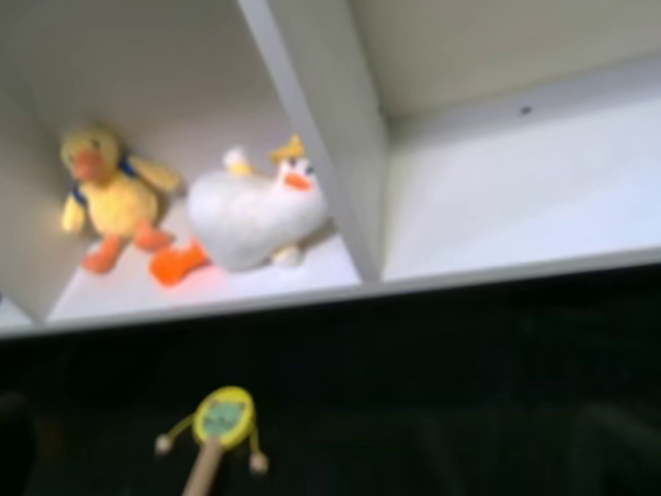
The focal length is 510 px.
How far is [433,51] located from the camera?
1.420 ft

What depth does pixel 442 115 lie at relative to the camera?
458 mm

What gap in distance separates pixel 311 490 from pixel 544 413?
16.1cm

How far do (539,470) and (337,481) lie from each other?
12.6 cm

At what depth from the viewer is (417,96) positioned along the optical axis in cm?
46.2

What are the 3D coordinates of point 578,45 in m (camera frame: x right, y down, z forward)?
(0.196, -0.161, 0.426)

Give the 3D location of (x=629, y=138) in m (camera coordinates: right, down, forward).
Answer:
(0.199, -0.074, 0.362)

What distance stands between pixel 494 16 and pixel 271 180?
0.725 ft

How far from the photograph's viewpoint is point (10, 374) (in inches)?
21.34

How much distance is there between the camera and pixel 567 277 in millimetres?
401

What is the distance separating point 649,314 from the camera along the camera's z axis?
1.183 feet

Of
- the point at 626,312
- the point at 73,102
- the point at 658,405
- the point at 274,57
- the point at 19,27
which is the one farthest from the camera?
the point at 73,102

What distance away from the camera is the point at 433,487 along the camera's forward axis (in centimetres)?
32.4

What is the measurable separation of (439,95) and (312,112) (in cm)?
23.7

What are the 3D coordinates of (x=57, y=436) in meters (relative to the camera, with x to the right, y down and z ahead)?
(-0.259, 0.180, 0.453)

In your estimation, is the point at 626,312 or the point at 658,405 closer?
the point at 658,405

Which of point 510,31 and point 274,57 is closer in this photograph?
point 274,57

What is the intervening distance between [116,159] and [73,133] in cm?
4.5

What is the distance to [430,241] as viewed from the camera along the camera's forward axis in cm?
34.9

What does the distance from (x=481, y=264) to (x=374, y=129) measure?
0.146 metres

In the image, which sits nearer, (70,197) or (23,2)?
(23,2)

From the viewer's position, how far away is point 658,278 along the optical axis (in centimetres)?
37.7

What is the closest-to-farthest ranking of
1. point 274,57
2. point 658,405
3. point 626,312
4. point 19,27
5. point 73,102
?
1. point 274,57
2. point 658,405
3. point 626,312
4. point 19,27
5. point 73,102
